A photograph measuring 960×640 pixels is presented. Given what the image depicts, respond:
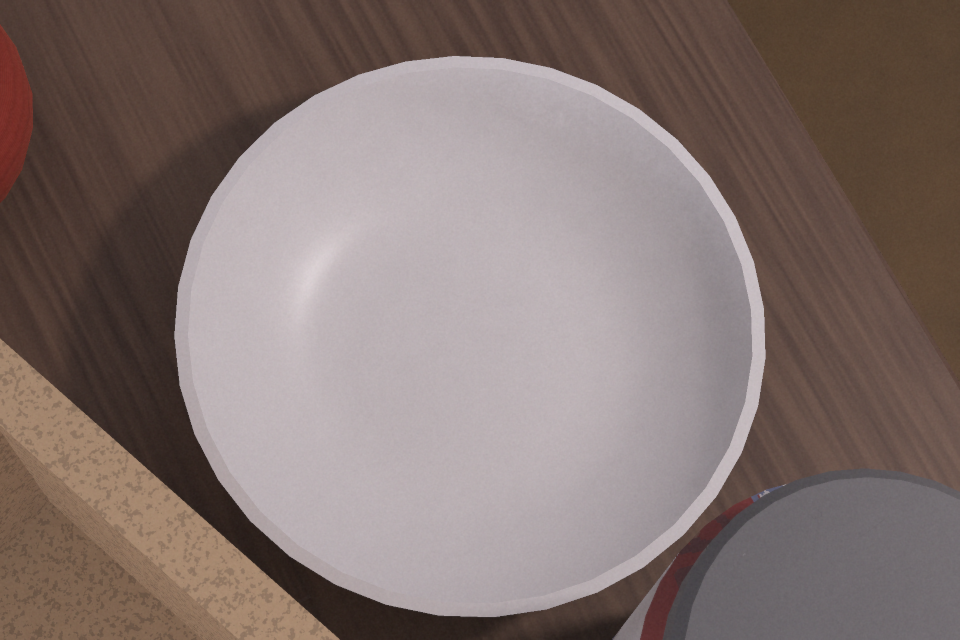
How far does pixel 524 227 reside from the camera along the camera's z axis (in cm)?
45.6

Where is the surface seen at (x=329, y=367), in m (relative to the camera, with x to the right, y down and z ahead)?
(-0.036, 0.011, 0.441)

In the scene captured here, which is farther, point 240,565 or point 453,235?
point 453,235

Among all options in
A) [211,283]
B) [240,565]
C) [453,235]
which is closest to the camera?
[240,565]

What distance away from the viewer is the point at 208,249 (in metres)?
0.42

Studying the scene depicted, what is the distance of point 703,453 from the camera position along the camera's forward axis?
42.1 cm

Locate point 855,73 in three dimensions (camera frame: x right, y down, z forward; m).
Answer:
(0.234, -0.153, 1.164)

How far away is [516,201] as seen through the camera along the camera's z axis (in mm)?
456

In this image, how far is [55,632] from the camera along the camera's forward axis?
1.374 ft

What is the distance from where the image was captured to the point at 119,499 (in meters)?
0.36

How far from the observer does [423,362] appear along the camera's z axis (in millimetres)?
443

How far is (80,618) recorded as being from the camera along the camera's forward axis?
1.379 ft

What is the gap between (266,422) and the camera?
1.403 feet

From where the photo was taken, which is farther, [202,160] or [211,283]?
[202,160]

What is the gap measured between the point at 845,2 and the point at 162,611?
0.86 meters

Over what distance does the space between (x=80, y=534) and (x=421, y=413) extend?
83 millimetres

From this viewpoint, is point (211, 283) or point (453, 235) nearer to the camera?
point (211, 283)

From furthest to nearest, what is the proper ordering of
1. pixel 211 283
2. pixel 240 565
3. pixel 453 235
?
pixel 453 235, pixel 211 283, pixel 240 565

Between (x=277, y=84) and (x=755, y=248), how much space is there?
0.413ft

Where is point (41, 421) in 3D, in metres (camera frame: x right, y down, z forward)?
(-0.085, 0.020, 0.361)

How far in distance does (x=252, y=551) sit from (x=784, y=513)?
165 mm

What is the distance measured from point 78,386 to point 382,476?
75 mm

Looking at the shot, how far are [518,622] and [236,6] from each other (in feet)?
0.56
